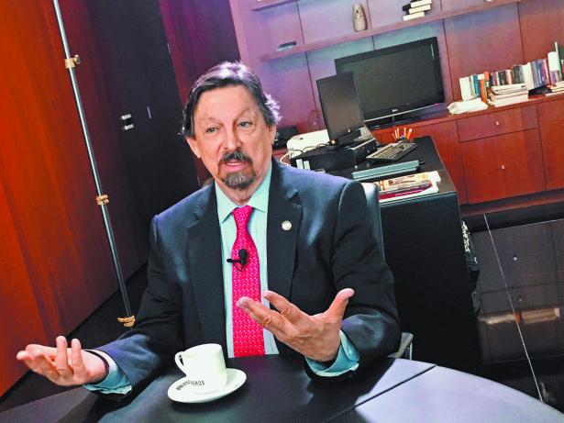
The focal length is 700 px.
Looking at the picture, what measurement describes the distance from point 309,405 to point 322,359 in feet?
0.32

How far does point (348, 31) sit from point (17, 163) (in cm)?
294

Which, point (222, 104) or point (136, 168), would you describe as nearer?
point (222, 104)

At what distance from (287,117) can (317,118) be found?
0.27 meters

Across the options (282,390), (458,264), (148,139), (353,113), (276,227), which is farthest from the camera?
(148,139)

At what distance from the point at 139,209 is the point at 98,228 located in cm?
80

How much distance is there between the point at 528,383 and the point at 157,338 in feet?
5.73

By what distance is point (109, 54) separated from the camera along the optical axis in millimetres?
5566

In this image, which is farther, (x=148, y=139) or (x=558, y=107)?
(x=148, y=139)

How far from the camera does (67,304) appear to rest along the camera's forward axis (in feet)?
14.7

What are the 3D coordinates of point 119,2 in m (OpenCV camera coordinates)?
(-1.35, -1.74, 5.85)

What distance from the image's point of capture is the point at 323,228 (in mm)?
1768

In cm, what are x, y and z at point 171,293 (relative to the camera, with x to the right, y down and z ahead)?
(-29, 22, 186)

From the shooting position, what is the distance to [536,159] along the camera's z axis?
523 cm

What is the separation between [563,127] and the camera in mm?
5133

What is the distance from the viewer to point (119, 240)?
5.35 metres

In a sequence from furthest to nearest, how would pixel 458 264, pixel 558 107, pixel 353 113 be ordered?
pixel 558 107, pixel 353 113, pixel 458 264

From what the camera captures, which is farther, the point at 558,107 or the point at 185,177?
the point at 185,177

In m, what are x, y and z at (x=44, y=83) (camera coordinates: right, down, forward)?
(-1.54, -0.83, 4.56)

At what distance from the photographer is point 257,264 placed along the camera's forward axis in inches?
71.3

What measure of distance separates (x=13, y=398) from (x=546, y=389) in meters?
2.64

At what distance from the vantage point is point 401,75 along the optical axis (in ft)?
18.5

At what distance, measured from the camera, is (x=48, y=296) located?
427 cm
